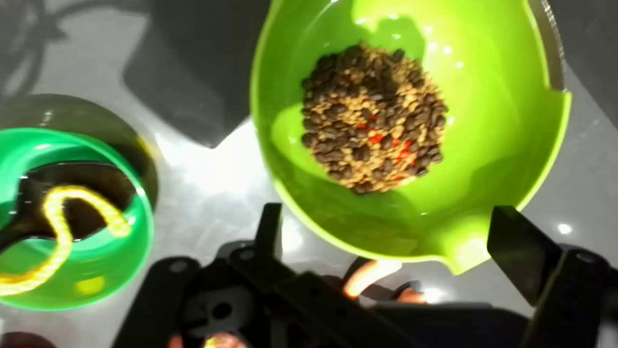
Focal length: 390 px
Is the point at column 571, row 82 more than 20 cm from where the picture was taken? True or false? Answer: True.
What is the depth value of the point at column 10, row 322? Tell me briefly. Answer: Its depth is about 29.8 cm.
Depth of the point at column 301, row 307 from the viewer? Tell me briefly. Answer: I'd say 8.5 cm.
Of the two, the point at column 393, row 94 and the point at column 274, row 236, which one is farther back? Tell me briefly. Answer: The point at column 393, row 94 lies farther out.
Which is nearer to us in this shot, the point at column 512, row 262 or the point at column 540, row 53? Tell me briefly. Answer: the point at column 512, row 262
How far apart, point to point, are the point at column 10, row 322 and the point at column 393, row 94? Tell me briefly. Answer: Roughly 33.6 cm.
